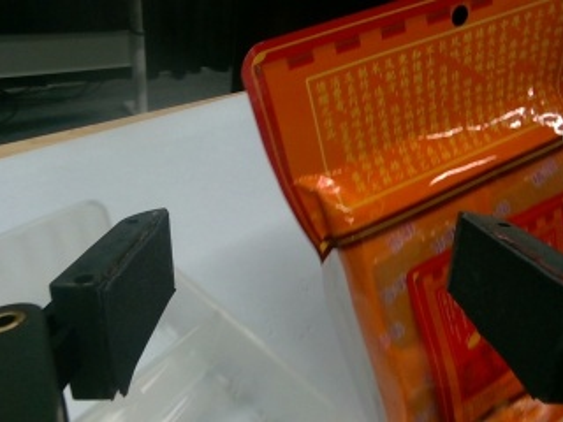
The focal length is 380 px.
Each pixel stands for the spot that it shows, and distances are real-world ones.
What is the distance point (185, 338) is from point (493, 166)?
0.588 feet

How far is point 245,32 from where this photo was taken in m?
1.671

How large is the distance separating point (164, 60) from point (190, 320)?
6.548 ft

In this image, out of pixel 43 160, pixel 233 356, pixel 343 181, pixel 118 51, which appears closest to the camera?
pixel 343 181

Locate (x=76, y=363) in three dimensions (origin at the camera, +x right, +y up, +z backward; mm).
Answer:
(-36, -26, -65)

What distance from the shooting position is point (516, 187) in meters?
0.193

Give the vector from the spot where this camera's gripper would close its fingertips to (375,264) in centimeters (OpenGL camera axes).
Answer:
(3.5, -1.7, -5.9)

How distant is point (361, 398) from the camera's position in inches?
9.89

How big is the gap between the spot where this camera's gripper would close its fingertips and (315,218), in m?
0.054

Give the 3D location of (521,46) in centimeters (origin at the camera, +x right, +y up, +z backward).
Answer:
(11.3, 7.7, -18.0)

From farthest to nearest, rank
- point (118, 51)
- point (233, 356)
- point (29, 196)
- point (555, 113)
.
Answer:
point (118, 51) > point (29, 196) > point (233, 356) > point (555, 113)

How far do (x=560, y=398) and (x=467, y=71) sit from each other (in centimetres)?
14.9

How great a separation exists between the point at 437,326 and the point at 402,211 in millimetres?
63

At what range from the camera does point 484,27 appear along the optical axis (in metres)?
0.171

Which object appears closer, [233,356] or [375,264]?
[375,264]

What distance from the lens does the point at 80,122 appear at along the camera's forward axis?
172.4 centimetres

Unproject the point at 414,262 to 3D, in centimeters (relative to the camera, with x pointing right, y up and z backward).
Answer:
(6.2, -2.4, -17.9)

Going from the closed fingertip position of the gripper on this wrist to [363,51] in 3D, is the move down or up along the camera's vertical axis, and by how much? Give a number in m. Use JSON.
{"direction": "up", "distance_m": 0.073}

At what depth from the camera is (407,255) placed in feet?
0.582

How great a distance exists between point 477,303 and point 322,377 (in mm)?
197

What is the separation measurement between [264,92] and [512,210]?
14.2cm

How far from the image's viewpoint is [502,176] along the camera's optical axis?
0.188 meters

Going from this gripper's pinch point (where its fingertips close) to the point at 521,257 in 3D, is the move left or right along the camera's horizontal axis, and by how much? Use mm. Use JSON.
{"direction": "right", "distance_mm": 40}

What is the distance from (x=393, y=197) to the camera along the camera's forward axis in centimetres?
17.0

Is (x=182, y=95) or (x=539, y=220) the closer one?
(x=539, y=220)

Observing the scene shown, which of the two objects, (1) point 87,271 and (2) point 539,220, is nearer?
(1) point 87,271

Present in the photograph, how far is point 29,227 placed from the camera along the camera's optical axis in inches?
7.89
